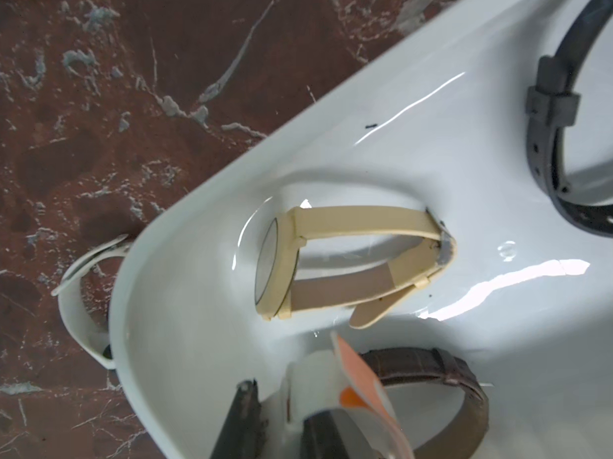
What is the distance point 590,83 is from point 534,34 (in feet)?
0.078

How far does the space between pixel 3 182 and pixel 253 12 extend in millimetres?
151

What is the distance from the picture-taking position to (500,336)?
151mm

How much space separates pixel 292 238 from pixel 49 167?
13.1cm

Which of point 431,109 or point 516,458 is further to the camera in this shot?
point 516,458

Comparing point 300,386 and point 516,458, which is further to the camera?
point 516,458

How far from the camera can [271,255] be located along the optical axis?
0.123 meters

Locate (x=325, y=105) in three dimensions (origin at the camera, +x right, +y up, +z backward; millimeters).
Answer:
(4, 23, -65)

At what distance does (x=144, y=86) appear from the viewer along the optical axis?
0.436 ft

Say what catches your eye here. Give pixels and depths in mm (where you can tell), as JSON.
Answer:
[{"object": "beige watch", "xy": [317, 260], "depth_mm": 146}, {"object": "white-and-orange watch", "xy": [361, 396]}]

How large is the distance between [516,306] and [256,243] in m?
0.109

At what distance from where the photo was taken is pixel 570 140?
0.395 ft

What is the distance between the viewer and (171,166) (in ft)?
0.471

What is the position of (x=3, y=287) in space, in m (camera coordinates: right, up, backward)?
(-0.175, -0.031, -0.179)

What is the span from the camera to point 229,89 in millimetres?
130

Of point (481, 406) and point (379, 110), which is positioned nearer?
point (379, 110)

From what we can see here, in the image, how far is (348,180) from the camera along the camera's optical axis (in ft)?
0.435

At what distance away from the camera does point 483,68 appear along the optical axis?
115 mm
